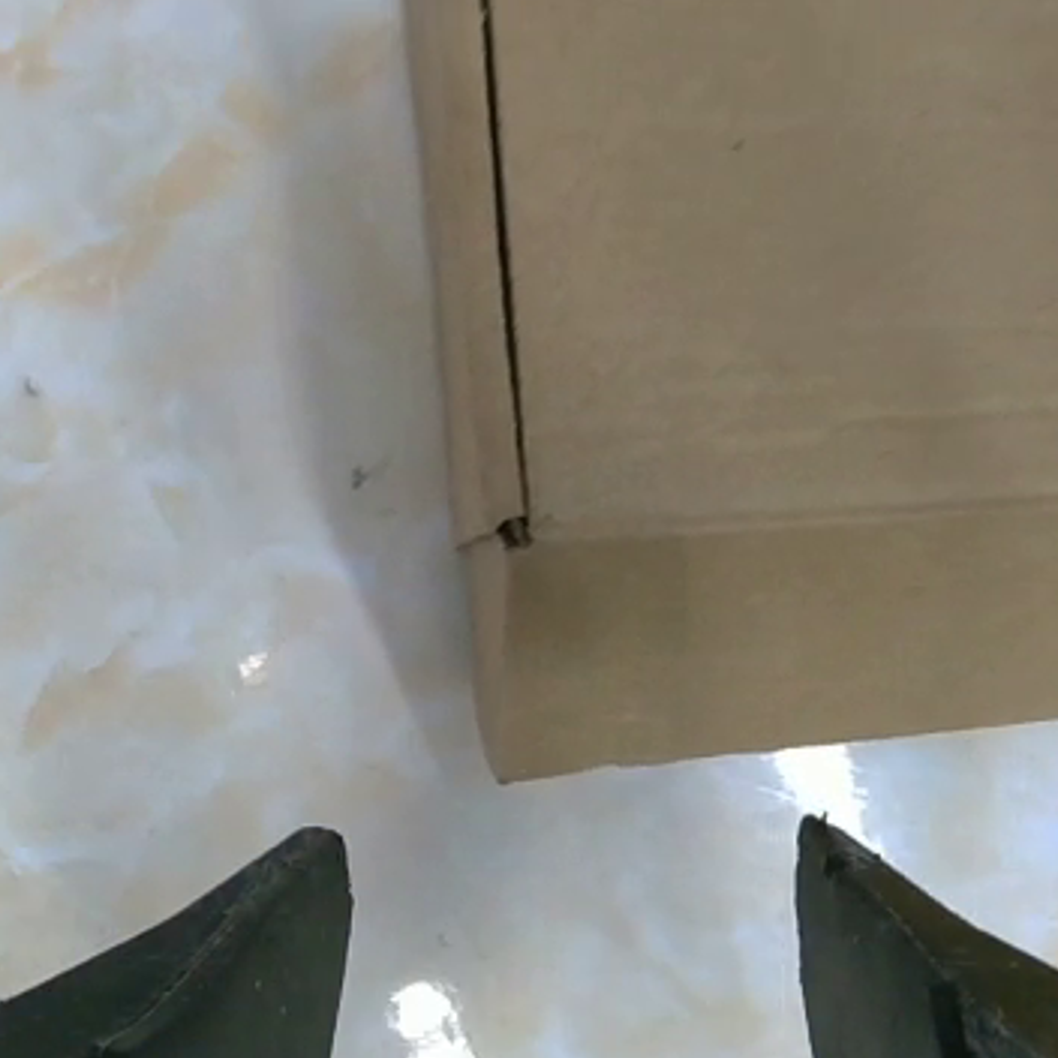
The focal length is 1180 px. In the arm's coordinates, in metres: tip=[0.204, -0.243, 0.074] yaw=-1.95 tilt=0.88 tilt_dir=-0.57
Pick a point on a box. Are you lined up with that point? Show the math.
Box: pixel (969, 356)
Spot straight below the gripper: (493, 807)
Offset right in the picture ~ 0.060 m
Offset up in the picture ~ 0.068 m
Picture right, in the arm's axes = (cos(yaw), sin(yaw)) = (cos(-1.95), sin(-1.95)) = (-0.370, -0.929)
Picture up, in the arm's axes = (-sin(yaw), cos(yaw)) = (0.929, -0.370)
Move = offset right * picture right + offset up * picture up = 0.060 * (-0.370, -0.929) + 0.068 * (0.929, -0.370) = (0.041, -0.081) m
Goal = tip + move = (0.204, -0.243) + (0.041, -0.081) = (0.245, -0.324) m
Distance to move = sqrt(0.041**2 + (-0.081)**2) = 0.091 m
Lined up (within 0.02 m)? 0.091 >= 0.02, so no
